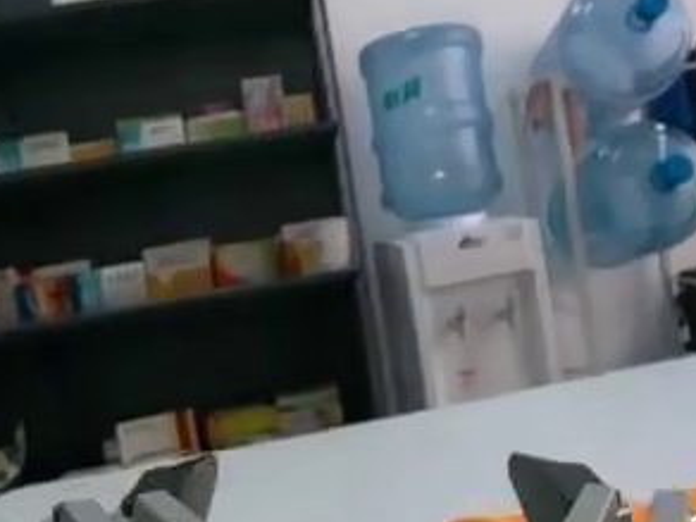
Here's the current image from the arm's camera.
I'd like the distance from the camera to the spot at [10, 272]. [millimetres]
I'd estimate 1799 millimetres.
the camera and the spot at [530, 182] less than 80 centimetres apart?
No
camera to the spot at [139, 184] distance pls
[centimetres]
It's 187.1 centimetres away.
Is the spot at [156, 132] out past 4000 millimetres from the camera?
No
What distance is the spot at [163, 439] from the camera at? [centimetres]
That's 179.3 centimetres.
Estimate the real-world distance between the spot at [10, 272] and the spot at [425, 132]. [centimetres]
Straight line: 100.0 centimetres.
